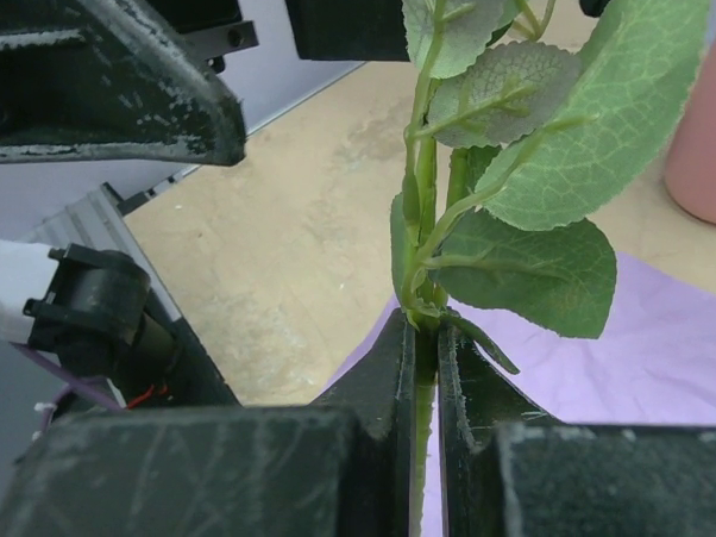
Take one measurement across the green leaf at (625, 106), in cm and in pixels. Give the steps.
Physical size ≈ 1.7 cm
Opposite edges: (582, 74), (667, 138)
Size in the image = √((667 − 582)² + (138 − 74)²) = 106 px
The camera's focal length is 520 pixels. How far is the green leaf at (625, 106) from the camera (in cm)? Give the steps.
Depth = focal length × physical size ÷ size in the image = 520 × 1.7 ÷ 106 = 8.3 cm
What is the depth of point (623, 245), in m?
0.512
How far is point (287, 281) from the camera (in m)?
0.546
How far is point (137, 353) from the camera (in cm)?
44.1
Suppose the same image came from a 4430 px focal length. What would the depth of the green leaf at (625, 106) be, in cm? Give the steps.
Depth = focal length × physical size ÷ size in the image = 4430 × 1.7 ÷ 106 = 71.0 cm
